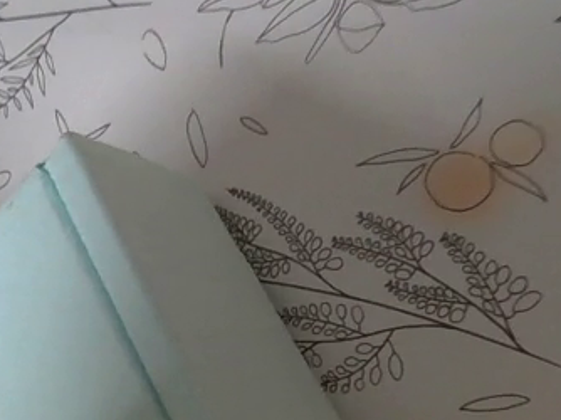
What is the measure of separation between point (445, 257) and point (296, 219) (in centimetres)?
3.0

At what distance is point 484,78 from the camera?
0.392ft

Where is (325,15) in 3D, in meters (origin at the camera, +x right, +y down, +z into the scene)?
(0.008, -0.038, 0.134)

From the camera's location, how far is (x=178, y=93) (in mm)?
147

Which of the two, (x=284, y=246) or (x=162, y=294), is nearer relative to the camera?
(x=162, y=294)

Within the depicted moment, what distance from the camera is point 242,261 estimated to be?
0.432 ft

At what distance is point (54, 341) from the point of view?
9.7cm

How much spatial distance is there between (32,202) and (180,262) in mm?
25

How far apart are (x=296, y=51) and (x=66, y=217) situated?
0.061 metres

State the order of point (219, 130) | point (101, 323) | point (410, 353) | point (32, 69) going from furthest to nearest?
point (32, 69) > point (219, 130) > point (410, 353) > point (101, 323)

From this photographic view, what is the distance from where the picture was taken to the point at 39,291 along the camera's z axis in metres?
0.099

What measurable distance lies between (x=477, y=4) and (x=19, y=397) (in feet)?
0.337

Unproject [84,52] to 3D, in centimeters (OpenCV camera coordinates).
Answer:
(-4.8, -3.8, 16.0)

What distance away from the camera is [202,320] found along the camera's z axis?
0.101 meters

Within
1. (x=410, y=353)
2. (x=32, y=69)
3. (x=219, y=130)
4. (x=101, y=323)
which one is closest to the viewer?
(x=101, y=323)

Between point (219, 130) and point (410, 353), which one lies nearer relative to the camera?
point (410, 353)

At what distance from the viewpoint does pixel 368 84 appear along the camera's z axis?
0.128 metres

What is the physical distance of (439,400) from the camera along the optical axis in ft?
0.377

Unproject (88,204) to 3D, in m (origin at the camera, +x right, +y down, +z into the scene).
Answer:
(-0.029, -0.001, 0.098)

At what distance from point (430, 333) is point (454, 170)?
2.9 cm

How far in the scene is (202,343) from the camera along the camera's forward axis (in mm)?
96

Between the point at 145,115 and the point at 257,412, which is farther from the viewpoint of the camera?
the point at 145,115

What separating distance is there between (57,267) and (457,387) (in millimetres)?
70
